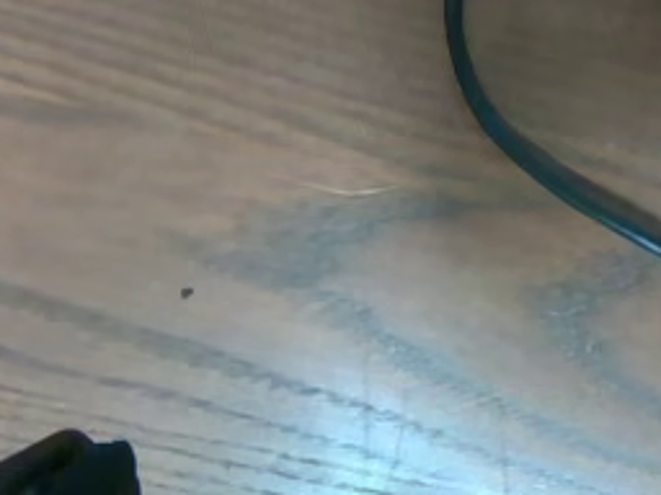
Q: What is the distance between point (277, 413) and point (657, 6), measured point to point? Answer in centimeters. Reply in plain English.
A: The Euclidean distance from point (277, 413) to point (657, 6) measures 18.6 cm.
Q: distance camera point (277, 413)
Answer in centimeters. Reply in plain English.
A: In this image, the depth of point (277, 413) is roughly 28.9 cm.
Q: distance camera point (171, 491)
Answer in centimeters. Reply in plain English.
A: From the lens, point (171, 491) is about 29.6 cm away.
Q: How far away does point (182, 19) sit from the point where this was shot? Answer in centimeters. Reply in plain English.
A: The camera sees point (182, 19) at a depth of 29.6 cm.
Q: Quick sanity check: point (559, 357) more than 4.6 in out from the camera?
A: yes
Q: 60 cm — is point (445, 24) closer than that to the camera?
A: yes
